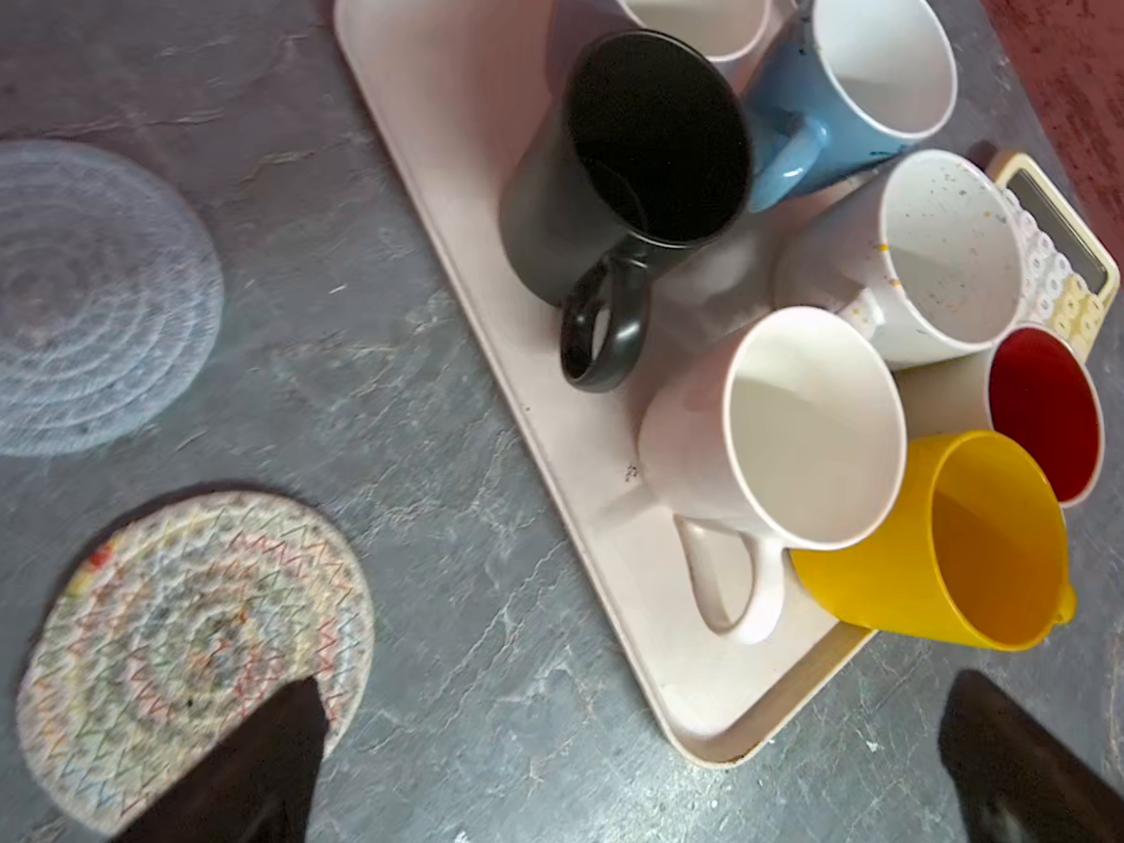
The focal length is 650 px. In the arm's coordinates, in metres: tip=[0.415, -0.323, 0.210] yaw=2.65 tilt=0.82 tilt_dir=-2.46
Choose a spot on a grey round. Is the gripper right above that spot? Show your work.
Grey round: pixel (38, 278)
Where the gripper would land: (443, 605)
Offset right in the picture: about -0.149 m
Offset up in the picture: about 0.109 m
Picture right, in the arm's axes = (cos(yaw), sin(yaw)) = (cos(2.65), sin(2.65)) = (-0.882, 0.472)
Picture up, in the arm's axes = (-sin(yaw), cos(yaw)) = (-0.472, -0.882)
Move = offset right * picture right + offset up * picture up = -0.149 * (-0.882, 0.472) + 0.109 * (-0.472, -0.882) = (0.080, -0.166) m
Target = tip + move = (0.415, -0.323) + (0.080, -0.166) = (0.495, -0.489) m
Distance to move = sqrt(0.080^2 + (-0.166)^2) = 0.184 m
Lined up (within 0.02 m)? 0.184 >= 0.02, so no
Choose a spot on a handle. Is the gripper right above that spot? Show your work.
Handle: pixel (611, 286)
Where the gripper would land: (443, 605)
Offset right in the picture: about 0.043 m
Offset up in the picture: about 0.108 m
Picture right, in the arm's axes = (cos(yaw), sin(yaw)) = (cos(2.65), sin(2.65)) = (-0.882, 0.472)
Picture up, in the arm's axes = (-sin(yaw), cos(yaw)) = (-0.472, -0.882)
Move = offset right * picture right + offset up * picture up = 0.043 * (-0.882, 0.472) + 0.108 * (-0.472, -0.882) = (-0.089, -0.075) m
Target = tip + move = (0.415, -0.323) + (-0.089, -0.075) = (0.326, -0.398) m
Distance to move = sqrt((-0.089)^2 + (-0.075)^2) = 0.116 m
Lined up (within 0.02 m)? 0.116 >= 0.02, so no
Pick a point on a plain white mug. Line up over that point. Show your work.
Plain white mug: pixel (817, 419)
Where the gripper would land: (443, 605)
Offset right in the picture: about 0.135 m
Offset up in the picture: about 0.068 m
Picture right, in the arm's axes = (cos(yaw), sin(yaw)) = (cos(2.65), sin(2.65)) = (-0.882, 0.472)
Picture up, in the arm's axes = (-sin(yaw), cos(yaw)) = (-0.472, -0.882)
Move = offset right * picture right + offset up * picture up = 0.135 * (-0.882, 0.472) + 0.068 * (-0.472, -0.882) = (-0.151, 0.004) m
Target = tip + move = (0.415, -0.323) + (-0.151, 0.004) = (0.264, -0.319) m
Distance to move = sqrt((-0.151)^2 + 0.004^2) = 0.151 m
Lined up before the move (within 0.02 m)? 0.151 >= 0.02, so no
